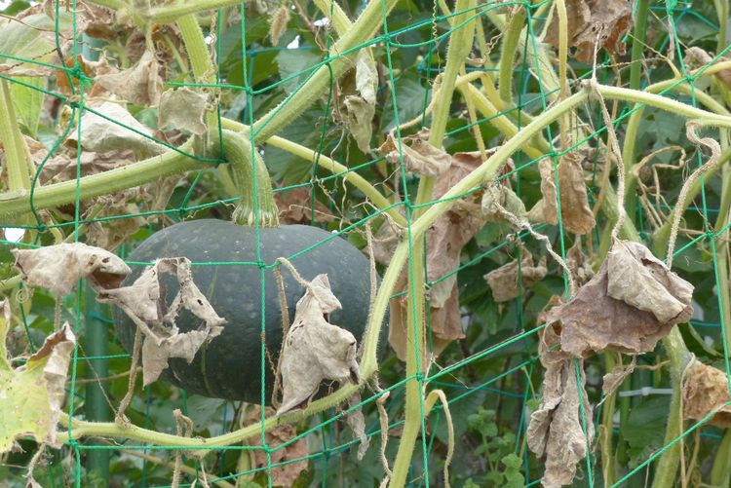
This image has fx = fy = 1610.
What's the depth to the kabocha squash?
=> I'd estimate 1.043 meters.
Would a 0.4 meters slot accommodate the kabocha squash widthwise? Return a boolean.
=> True
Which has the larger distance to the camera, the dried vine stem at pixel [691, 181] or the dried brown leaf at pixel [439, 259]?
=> The dried brown leaf is further.
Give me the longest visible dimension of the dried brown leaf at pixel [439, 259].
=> About 0.163 meters, I think.
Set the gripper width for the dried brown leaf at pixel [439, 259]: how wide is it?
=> Maybe 0.066 meters.
